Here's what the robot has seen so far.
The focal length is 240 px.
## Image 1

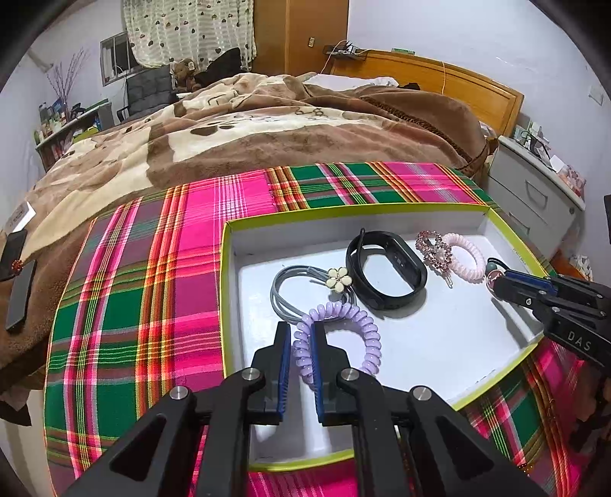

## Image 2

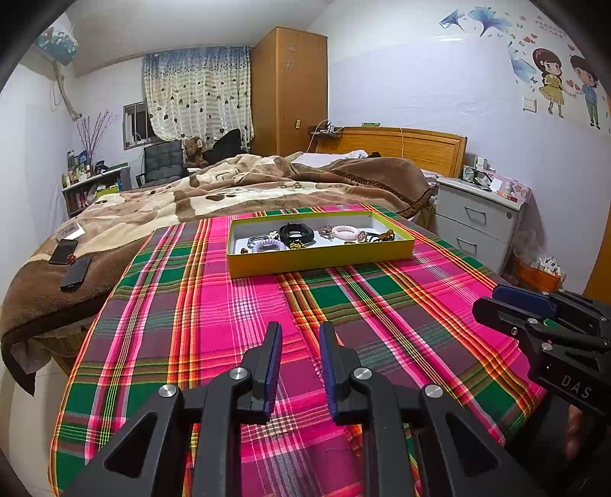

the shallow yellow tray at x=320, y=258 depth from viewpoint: 0.314 m
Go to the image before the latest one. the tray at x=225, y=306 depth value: 0.118 m
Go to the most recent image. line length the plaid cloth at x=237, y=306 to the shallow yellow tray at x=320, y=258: 0.128 m
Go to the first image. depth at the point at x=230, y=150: 0.458 m
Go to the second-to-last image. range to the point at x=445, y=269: 0.174 m
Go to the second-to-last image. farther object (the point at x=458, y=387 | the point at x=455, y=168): The point at x=455, y=168
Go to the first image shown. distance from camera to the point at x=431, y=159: 0.522 m
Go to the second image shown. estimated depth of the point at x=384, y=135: 1.453 m
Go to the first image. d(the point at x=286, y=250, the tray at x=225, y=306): 0.077 m
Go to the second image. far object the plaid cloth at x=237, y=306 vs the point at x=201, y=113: The point at x=201, y=113
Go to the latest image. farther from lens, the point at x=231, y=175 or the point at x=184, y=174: The point at x=184, y=174
